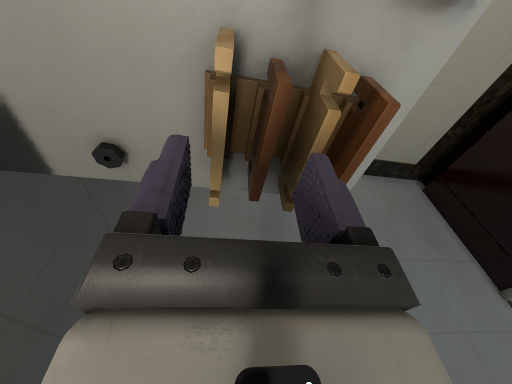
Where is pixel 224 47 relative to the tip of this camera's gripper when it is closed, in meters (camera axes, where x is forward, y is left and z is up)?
(0.009, 0.016, 0.080)

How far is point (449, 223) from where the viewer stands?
128.0cm

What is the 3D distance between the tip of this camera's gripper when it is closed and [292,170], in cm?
12.8

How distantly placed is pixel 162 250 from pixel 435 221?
1651 mm

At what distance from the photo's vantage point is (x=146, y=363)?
44 millimetres

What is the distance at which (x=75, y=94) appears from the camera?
0.219 m

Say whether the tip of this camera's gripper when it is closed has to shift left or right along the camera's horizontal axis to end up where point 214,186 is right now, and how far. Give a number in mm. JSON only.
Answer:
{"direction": "left", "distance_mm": 40}

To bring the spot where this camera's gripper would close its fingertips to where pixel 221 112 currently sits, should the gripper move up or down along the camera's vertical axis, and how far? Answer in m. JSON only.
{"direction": "up", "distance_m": 0.049}

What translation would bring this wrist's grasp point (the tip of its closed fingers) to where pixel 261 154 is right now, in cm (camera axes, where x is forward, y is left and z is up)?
(7.3, -1.0, 2.2)

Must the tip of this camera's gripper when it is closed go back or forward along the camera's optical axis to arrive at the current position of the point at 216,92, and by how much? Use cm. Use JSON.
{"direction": "forward", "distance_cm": 2.9}

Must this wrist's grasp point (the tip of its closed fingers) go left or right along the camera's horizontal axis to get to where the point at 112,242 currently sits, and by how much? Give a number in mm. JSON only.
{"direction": "left", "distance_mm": 35}

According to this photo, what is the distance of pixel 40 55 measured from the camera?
193 mm

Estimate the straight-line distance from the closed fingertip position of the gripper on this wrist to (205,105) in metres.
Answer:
0.132

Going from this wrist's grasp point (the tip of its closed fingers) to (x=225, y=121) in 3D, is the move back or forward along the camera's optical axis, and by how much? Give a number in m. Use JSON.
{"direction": "forward", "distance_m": 0.046}

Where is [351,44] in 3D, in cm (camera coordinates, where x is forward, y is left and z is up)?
(19.9, -8.8, 13.7)

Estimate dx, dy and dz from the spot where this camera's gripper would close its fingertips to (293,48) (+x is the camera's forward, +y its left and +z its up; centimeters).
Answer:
(6.9, -4.0, 11.9)

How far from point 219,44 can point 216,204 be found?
0.160 metres

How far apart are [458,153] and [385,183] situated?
42.8 centimetres

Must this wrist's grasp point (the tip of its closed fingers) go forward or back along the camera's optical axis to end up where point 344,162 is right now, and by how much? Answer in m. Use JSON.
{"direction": "forward", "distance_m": 0.097}

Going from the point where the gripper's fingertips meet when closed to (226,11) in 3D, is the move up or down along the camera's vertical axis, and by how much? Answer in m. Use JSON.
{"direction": "up", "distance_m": 0.135}
